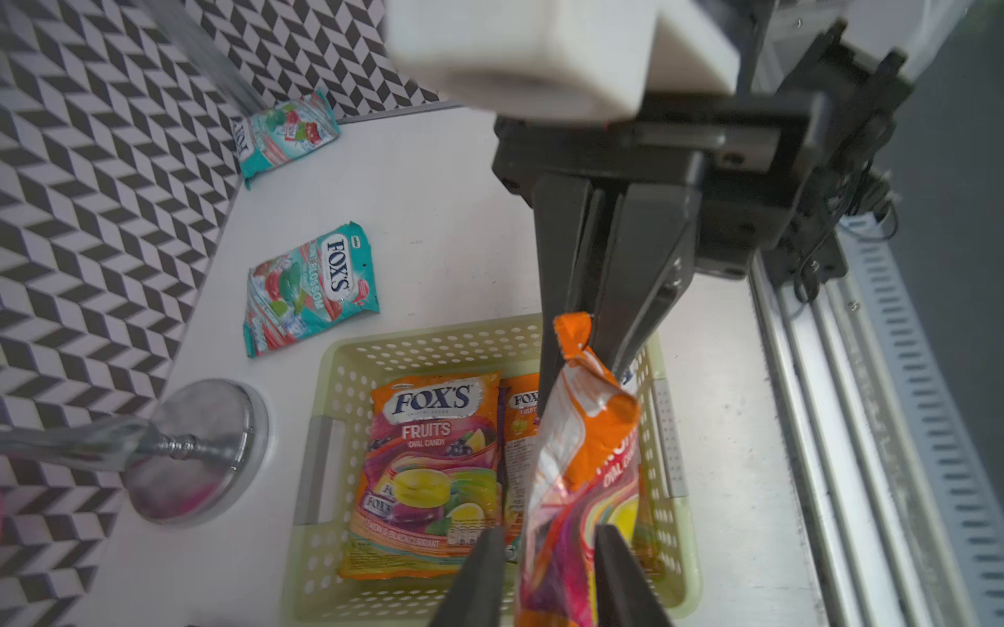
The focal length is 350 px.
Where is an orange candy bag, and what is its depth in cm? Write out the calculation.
Pixel: (575, 451)
Edge pixels: (532, 467), (639, 482)
Size in pixels = √((639 - 532)² + (482 - 467)²) = 108 px
Actual size ≈ 3.3 cm
Depth = focal length · actual size / size in pixels = 350 · 3.3 / 108 = 10.7 cm
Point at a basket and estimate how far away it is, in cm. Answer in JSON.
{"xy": [429, 466], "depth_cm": 30.7}
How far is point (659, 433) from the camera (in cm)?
25.7
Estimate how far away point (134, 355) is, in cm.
41.3
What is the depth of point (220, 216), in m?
0.517
